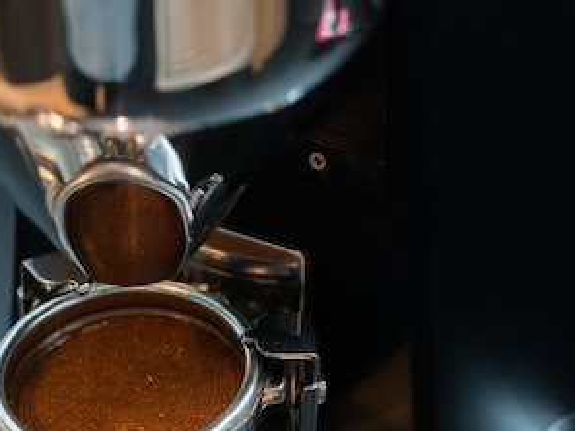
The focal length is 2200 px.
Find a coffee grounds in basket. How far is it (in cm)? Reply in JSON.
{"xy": [127, 385], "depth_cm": 53.5}
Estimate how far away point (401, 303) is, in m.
0.535
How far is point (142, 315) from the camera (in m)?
0.549
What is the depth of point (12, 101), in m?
0.460
